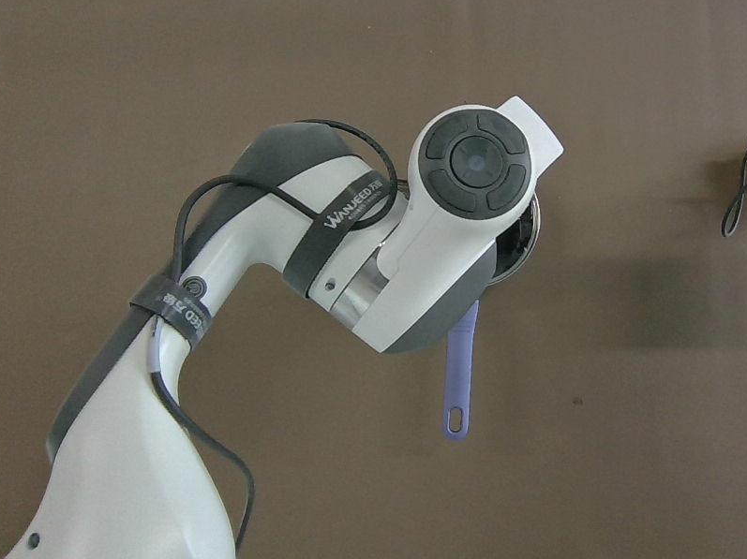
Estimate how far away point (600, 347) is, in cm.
85.8
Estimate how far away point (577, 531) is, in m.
0.825
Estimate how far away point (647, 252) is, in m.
0.881
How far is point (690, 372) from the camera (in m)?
0.857
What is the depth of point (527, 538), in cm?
82.4
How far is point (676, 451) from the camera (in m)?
0.845
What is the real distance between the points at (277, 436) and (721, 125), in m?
0.736
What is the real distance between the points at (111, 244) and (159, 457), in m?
0.619
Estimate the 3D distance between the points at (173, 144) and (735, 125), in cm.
78.1
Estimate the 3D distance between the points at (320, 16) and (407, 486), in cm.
65.9
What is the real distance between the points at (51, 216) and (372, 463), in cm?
54.8
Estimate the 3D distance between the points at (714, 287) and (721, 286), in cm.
0.9
